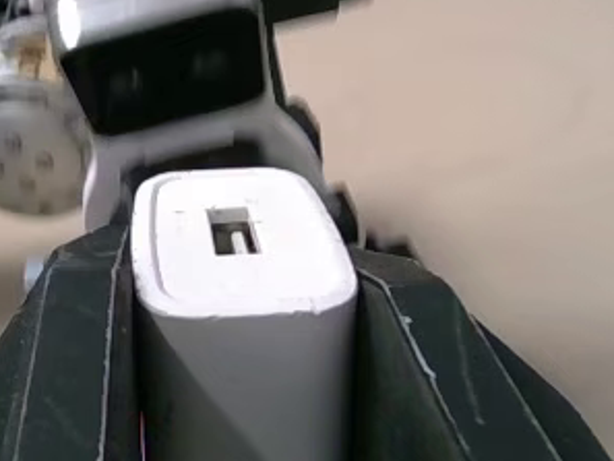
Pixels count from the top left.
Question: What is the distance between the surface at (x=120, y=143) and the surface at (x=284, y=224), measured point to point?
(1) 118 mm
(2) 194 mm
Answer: (1) 118 mm

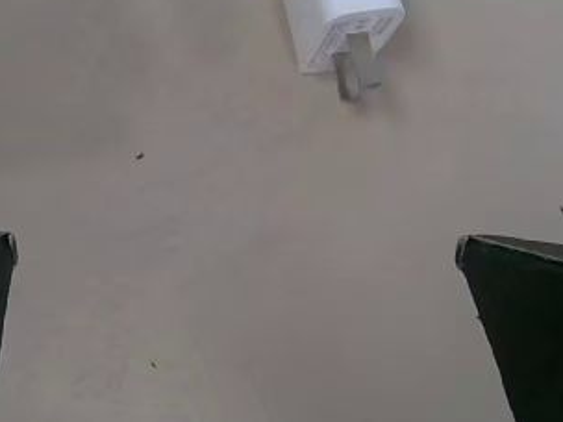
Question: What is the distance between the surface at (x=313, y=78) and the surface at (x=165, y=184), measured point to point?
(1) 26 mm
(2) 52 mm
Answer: (2) 52 mm

